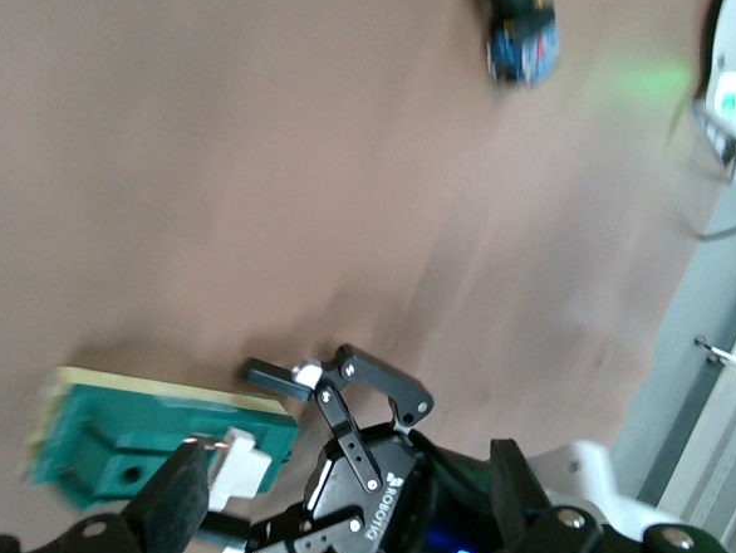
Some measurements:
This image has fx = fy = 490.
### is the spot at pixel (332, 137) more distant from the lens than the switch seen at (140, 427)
Yes

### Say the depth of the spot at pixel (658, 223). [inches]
20.9 inches

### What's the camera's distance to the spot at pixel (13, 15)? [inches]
6.7 inches

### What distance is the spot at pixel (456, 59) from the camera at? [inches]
11.4 inches

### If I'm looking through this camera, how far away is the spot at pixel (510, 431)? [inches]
18.9 inches

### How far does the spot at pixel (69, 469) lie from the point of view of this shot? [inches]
7.9 inches

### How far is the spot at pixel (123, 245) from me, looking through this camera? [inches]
8.5 inches

